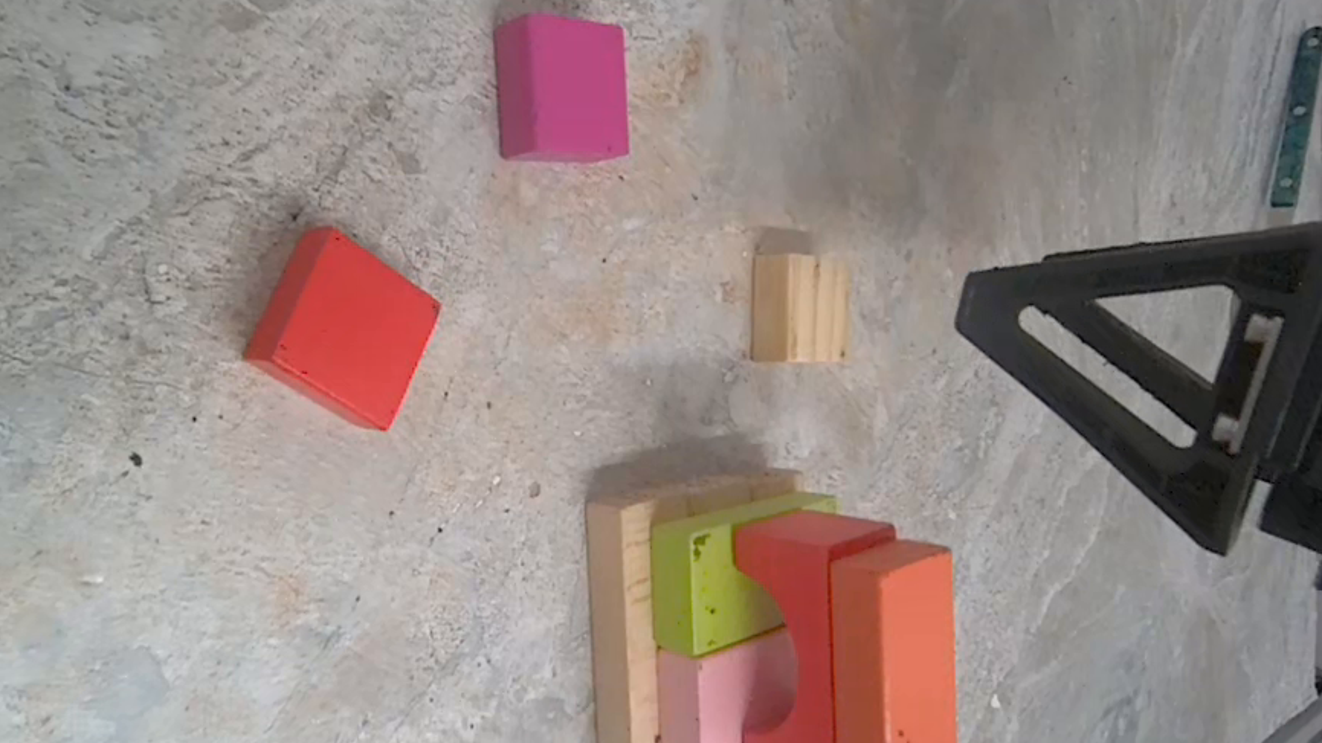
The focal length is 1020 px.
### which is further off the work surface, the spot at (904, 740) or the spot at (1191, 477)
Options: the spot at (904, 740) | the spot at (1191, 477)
the spot at (1191, 477)

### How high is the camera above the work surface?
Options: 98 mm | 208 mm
208 mm

